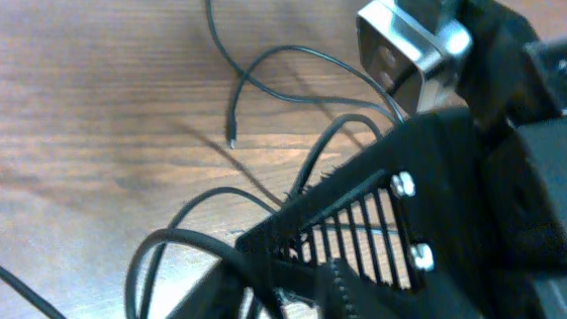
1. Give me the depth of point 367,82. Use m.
0.373 m
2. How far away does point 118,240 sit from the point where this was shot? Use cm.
25.5 cm
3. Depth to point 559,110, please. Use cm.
6.5 cm
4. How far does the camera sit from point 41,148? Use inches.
9.7 in
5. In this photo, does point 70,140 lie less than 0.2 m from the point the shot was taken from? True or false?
false
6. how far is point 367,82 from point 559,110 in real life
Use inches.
12.6 in
